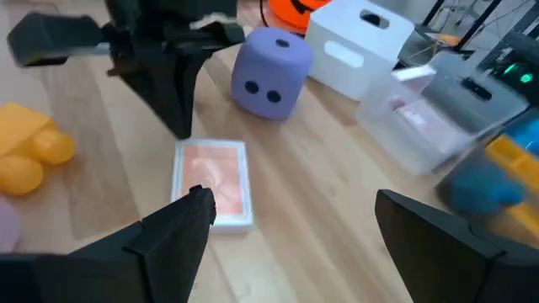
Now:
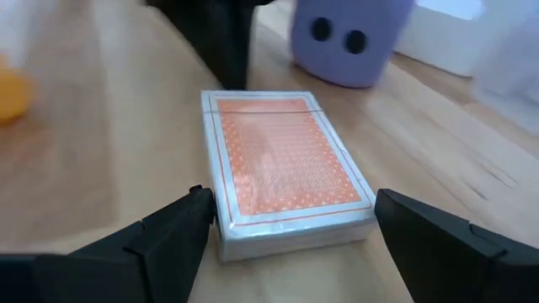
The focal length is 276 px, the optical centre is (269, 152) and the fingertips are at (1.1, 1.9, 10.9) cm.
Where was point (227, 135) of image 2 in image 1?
[185, 171]
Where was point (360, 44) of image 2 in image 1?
[277, 97]
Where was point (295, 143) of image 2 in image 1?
[222, 178]
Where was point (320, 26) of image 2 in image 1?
[250, 85]
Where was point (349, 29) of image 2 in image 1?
[269, 89]
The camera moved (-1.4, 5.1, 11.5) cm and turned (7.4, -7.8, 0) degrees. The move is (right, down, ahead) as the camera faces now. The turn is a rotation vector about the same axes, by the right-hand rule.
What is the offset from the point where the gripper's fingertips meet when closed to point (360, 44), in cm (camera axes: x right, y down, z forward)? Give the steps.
Match in image 1: (277, 97)
Lens distortion: small
Corrected for the turn = (277, 97) rotated by (-7.4, 7.8, 0) degrees = (315, 133)
Shift in y = 133 − 44 = 89 px
Pixels from centre = 133 − 152 = -19 px
Depth = (focal length × move down − pixels from centre × move ahead) / shift = (276 × 5.1 − (-19) × 11.5) / 89 = (1407.6 − (-218.5)) / 89 = 1626.1 / 89 = 18.3 cm
Right of the camera = (x − centre x) × depth / focal length = (360 − 269) × 18.3 / 276 = 6.0 cm
Down from the camera = (y − centre y) × depth / focal length = (44 − 152) × 18.3 / 276 = -7.2 cm
From the fingertips = (right, down, depth) − fingertips = (6.0, -7.2, 18.3) − (1.1, 1.9, 10.9) = (4.9, -9.1, 7.4) cm
Between the fingers? no
